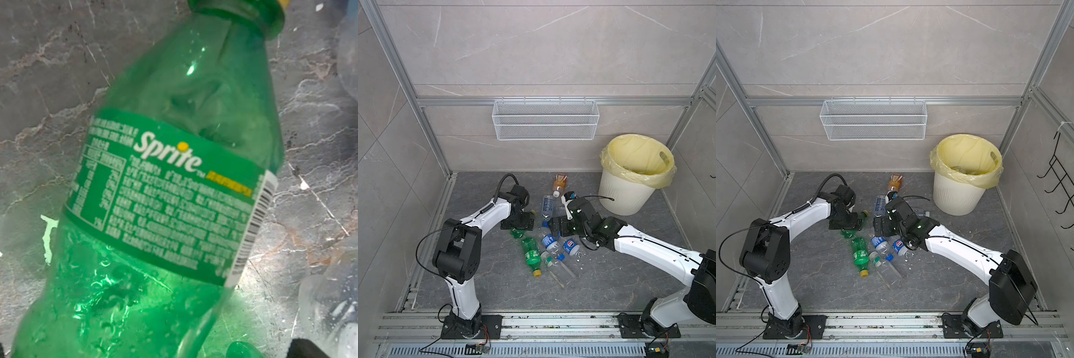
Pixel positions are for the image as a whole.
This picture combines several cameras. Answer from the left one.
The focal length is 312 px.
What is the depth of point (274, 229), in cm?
14.7
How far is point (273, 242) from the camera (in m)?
0.148
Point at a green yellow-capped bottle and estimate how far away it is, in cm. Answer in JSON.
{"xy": [151, 219], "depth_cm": 7.5}
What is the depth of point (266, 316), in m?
0.159
